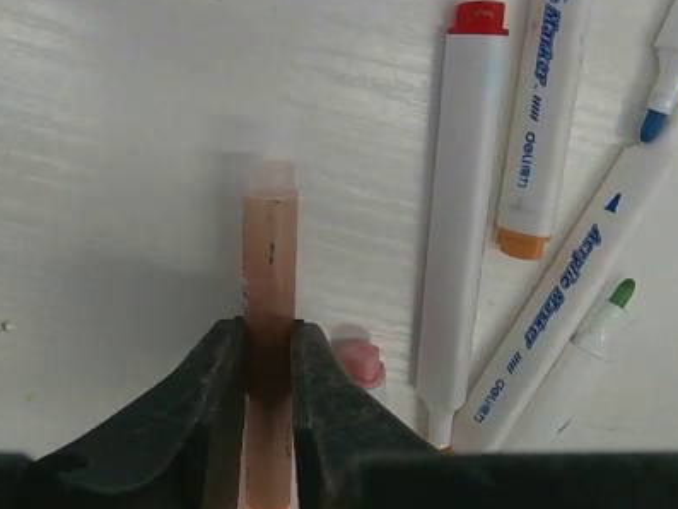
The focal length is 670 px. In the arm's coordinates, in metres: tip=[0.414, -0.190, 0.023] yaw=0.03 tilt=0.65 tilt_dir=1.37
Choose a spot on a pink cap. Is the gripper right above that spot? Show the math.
Pink cap: pixel (361, 354)
Where the gripper would land: (269, 333)
Offset right in the image ≈ 0.023 m
Offset up in the image ≈ -0.009 m
Image right, in the arm's axes = (cos(yaw), sin(yaw)) = (cos(0.03), sin(0.03)) = (1.000, 0.030)
Image up, in the arm's axes = (-sin(yaw), cos(yaw)) = (-0.030, 1.000)
Move = offset right · image right + offset up · image up = 0.023 · (1.000, 0.030) + (-0.009) · (-0.030, 1.000) = (0.023, -0.008) m
Target = tip + move = (0.414, -0.190) + (0.023, -0.008) = (0.437, -0.198) m
Distance to move = √(0.023² + (-0.008)²) = 0.024 m
Lined up (within 0.02 m)? 0.024 ≥ 0.02, so no
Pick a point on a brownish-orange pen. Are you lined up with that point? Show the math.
Brownish-orange pen: pixel (268, 221)
Where the gripper would land: (269, 333)
Offset right in the image ≈ 0.000 m
Offset up in the image ≈ 0.026 m
Image right, in the arm's axes = (cos(yaw), sin(yaw)) = (cos(0.03), sin(0.03)) = (1.000, 0.030)
Image up, in the arm's axes = (-sin(yaw), cos(yaw)) = (-0.030, 1.000)
Move = offset right · image right + offset up · image up = 0.000 · (1.000, 0.030) + 0.026 · (-0.030, 1.000) = (-0.001, 0.026) m
Target = tip + move = (0.414, -0.190) + (-0.001, 0.026) = (0.413, -0.164) m
Distance to move = √((-0.001)² + 0.026²) = 0.026 m
Lined up (within 0.02 m)? 0.026 ≥ 0.02, so no
